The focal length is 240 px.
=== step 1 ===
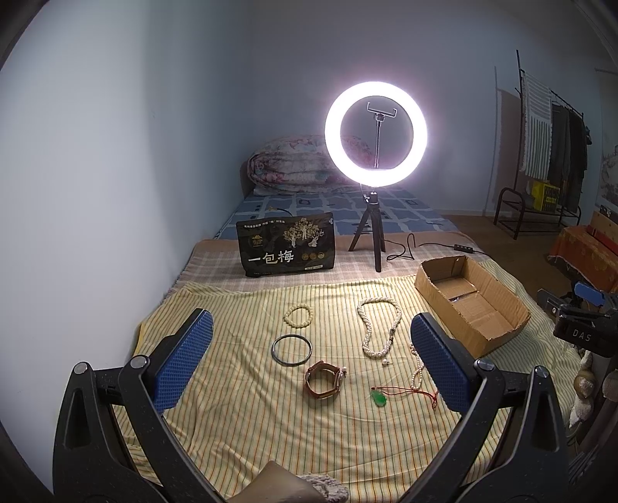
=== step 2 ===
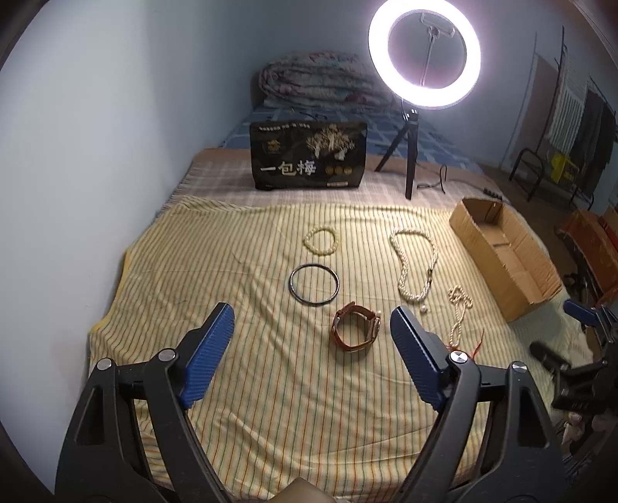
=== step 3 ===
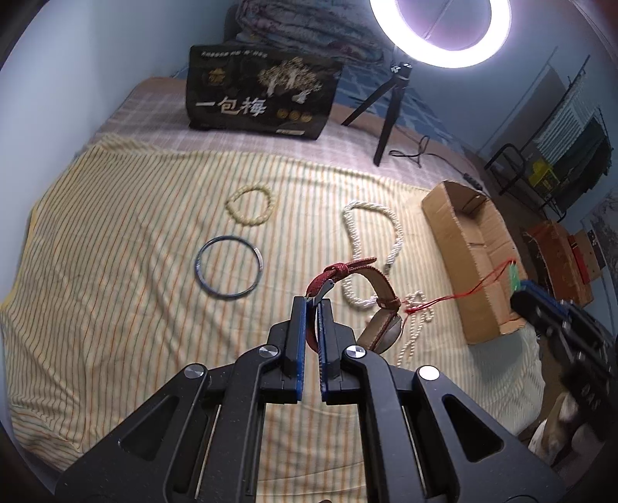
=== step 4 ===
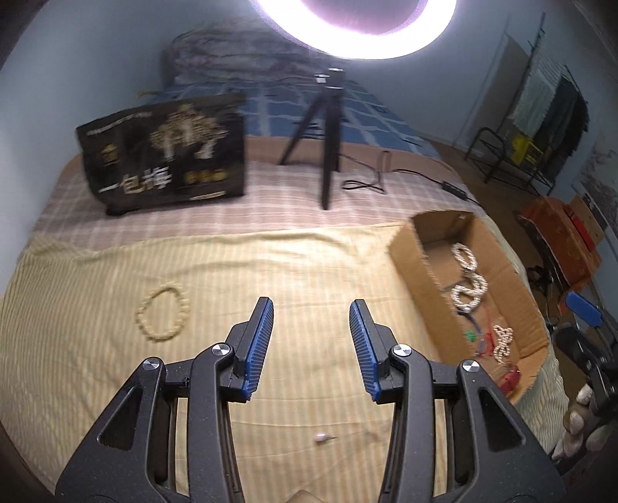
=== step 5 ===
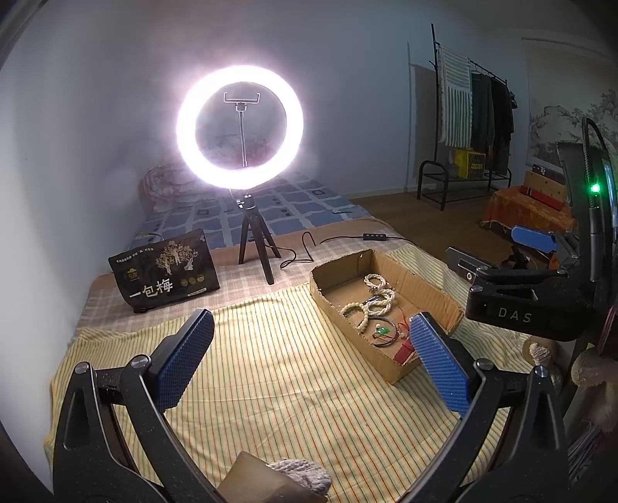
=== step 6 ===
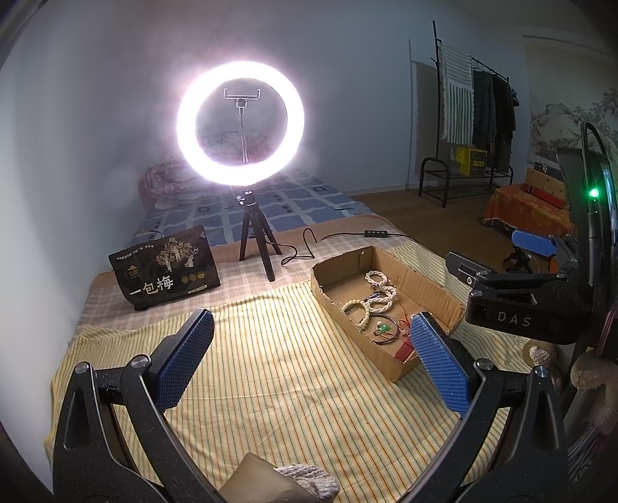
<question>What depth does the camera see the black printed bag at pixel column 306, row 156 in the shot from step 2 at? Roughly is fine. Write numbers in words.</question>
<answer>four hundred fifty-nine millimetres</answer>
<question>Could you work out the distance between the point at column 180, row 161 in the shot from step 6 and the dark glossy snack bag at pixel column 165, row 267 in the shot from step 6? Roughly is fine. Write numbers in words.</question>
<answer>eight hundred twenty-one millimetres</answer>
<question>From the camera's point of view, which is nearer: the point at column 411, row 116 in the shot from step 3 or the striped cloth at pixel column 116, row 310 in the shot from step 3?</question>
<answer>the striped cloth at pixel column 116, row 310 in the shot from step 3</answer>
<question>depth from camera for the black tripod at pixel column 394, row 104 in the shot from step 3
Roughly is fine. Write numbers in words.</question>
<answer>three hundred fifty-four millimetres</answer>
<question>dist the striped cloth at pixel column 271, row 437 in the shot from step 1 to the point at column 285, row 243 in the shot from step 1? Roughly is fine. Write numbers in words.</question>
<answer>four hundred twenty-eight millimetres</answer>
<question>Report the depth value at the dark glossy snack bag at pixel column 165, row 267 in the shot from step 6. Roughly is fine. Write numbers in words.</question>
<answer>four hundred forty-five millimetres</answer>
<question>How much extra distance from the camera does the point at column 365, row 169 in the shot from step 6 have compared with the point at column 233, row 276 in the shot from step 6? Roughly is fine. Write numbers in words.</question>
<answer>one thousand four hundred fifty-eight millimetres</answer>
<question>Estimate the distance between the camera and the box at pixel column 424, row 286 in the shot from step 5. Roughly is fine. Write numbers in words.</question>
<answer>four hundred seven millimetres</answer>
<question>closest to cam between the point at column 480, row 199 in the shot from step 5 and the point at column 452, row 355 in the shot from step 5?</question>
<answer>the point at column 452, row 355 in the shot from step 5</answer>
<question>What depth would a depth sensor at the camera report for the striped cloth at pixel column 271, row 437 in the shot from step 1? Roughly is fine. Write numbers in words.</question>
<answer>two hundred forty-one millimetres</answer>
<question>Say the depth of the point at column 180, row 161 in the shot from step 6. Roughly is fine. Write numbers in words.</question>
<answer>one thousand thirty-one millimetres</answer>
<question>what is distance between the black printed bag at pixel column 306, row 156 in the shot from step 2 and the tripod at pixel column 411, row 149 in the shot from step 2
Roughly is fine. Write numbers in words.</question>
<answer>two hundred thirty-nine millimetres</answer>
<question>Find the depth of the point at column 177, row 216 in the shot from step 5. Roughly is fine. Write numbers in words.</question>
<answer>one thousand twenty-three millimetres</answer>
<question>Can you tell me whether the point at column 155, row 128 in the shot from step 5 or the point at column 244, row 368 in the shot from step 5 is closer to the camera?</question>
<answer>the point at column 244, row 368 in the shot from step 5</answer>
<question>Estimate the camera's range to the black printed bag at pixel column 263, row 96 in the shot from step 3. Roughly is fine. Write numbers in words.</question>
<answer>three hundred fifteen millimetres</answer>
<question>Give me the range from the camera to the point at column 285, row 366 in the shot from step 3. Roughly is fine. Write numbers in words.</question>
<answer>seventy-three millimetres</answer>
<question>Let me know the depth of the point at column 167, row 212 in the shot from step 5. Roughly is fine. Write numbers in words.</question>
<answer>one thousand eighty-seven millimetres</answer>
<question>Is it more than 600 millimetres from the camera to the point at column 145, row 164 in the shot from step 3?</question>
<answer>no</answer>
